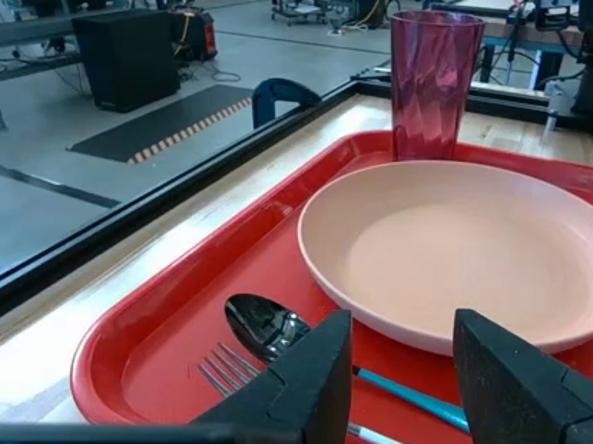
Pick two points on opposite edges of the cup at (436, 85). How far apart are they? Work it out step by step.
Real span ≈ 7.4 cm
Edges: (391, 85), (469, 85)
Span in the image = 469 - 391 = 78 px
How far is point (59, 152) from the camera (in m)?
2.501
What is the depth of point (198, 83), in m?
3.662
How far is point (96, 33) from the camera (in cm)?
283.5
